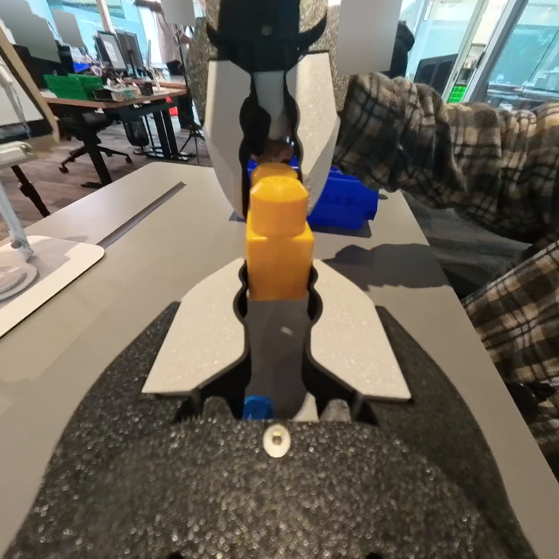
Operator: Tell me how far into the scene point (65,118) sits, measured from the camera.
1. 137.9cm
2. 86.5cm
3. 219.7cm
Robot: 3.
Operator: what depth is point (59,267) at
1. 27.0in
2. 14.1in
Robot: 2.
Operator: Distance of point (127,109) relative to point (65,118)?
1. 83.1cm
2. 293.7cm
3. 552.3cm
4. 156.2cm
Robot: 1.
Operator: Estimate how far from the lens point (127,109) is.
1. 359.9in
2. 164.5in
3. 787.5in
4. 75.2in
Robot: 4.
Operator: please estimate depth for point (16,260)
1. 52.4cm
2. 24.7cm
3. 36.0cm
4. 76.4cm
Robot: 3.
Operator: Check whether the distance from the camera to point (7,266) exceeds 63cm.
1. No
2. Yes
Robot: 1.
